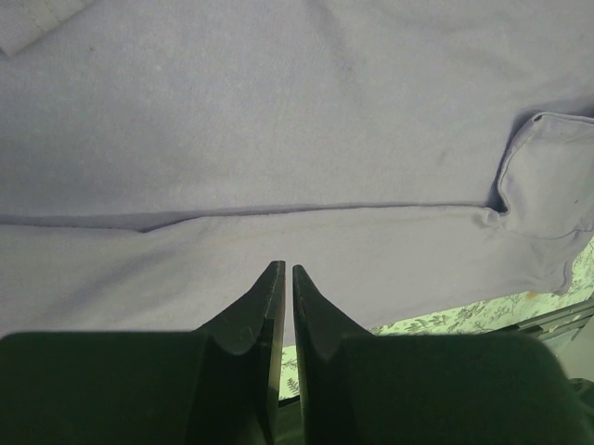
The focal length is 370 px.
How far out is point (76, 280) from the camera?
17.9 centimetres

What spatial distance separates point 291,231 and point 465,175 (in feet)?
0.488

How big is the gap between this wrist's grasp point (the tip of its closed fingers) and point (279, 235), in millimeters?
76

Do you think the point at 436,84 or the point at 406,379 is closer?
the point at 406,379

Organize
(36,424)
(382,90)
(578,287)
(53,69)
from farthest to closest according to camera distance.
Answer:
(578,287) > (382,90) > (53,69) > (36,424)

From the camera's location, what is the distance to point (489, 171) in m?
0.289

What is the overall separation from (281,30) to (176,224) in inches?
4.14

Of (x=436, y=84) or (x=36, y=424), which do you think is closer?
(x=36, y=424)

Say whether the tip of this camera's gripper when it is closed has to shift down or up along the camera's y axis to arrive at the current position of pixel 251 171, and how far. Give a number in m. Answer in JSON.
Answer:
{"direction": "up", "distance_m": 0.046}

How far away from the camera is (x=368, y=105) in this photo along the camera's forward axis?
20.3 centimetres

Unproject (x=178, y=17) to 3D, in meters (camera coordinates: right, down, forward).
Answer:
(-0.043, -0.082, 0.141)

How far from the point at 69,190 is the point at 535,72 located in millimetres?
299

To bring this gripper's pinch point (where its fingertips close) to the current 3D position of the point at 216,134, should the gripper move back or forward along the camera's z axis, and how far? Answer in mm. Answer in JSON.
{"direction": "forward", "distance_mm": 23}

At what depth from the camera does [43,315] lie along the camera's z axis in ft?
0.591

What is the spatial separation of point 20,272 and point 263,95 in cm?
13.8

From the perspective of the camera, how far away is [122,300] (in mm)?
197

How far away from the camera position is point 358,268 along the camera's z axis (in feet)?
0.911

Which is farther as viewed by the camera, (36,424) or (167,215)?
(167,215)

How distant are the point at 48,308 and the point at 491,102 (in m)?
0.296

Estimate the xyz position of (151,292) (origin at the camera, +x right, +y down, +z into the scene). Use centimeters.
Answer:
(-7.7, 3.7, 20.3)

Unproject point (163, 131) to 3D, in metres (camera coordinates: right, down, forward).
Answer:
(-0.056, -0.042, 0.161)

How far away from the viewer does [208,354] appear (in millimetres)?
40

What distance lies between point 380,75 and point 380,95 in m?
0.011

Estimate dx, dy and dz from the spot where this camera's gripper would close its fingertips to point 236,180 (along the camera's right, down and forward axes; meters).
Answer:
(-0.027, -0.042, 0.041)

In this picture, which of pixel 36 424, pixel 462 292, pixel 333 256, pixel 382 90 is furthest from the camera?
pixel 462 292

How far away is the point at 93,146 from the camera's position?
151mm

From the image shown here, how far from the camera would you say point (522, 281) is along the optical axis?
443mm
